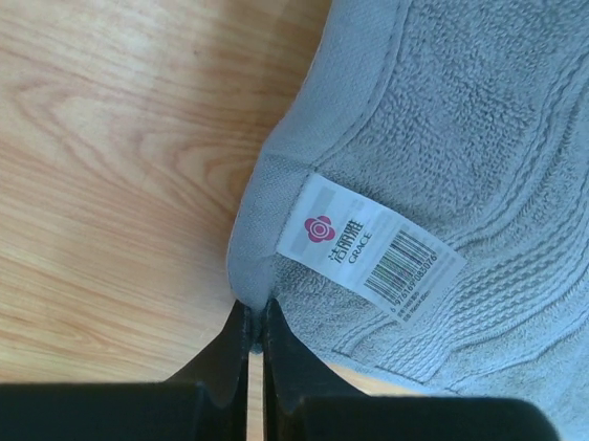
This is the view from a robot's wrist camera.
1. How wide is the small white tag, so I know how far to open the claw?
3.0 centimeters
2. Say the depth of the towel.
10.7 centimeters
3. What's the camera's distance to the small white tag?
12.7 centimeters
